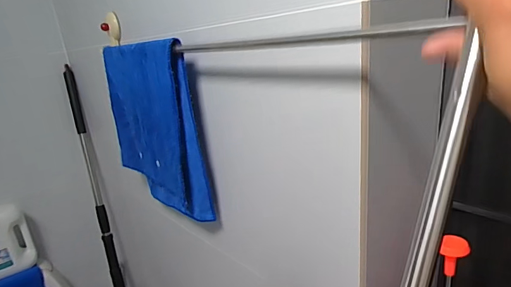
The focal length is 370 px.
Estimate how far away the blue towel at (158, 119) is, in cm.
64.7
